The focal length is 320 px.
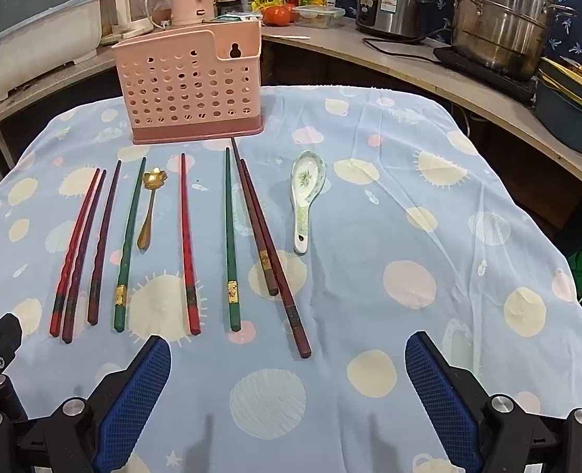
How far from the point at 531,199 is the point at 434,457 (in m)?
0.70

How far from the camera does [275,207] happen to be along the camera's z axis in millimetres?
311

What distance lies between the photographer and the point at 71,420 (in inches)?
2.29

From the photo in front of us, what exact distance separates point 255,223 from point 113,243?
139 millimetres

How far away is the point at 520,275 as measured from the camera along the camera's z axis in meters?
0.25

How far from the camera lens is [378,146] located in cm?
38.3

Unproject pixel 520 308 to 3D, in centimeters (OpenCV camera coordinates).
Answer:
(20.0, 6.0, 22.4)

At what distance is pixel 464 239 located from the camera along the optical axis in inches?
11.11

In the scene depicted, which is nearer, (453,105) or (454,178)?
(454,178)

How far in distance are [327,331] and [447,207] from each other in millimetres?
195

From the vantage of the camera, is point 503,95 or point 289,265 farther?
point 503,95

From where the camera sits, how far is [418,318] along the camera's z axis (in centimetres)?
22.5

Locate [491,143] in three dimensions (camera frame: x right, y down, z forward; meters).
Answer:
(0.465, -0.221, 0.628)

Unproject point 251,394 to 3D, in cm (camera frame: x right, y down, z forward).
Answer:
(-2.5, 10.0, 18.7)

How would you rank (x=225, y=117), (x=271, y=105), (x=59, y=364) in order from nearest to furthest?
(x=59, y=364), (x=225, y=117), (x=271, y=105)

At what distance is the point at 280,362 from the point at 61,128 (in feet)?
1.77

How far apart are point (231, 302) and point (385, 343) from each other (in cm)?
11.5

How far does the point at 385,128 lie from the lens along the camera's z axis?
40.6 centimetres

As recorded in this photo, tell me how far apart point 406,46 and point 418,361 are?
101.3 cm

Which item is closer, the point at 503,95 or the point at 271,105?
the point at 271,105

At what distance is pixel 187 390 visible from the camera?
18.6 centimetres

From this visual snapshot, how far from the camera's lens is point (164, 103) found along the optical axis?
1.206 ft

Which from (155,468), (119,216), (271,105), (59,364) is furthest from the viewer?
(271,105)
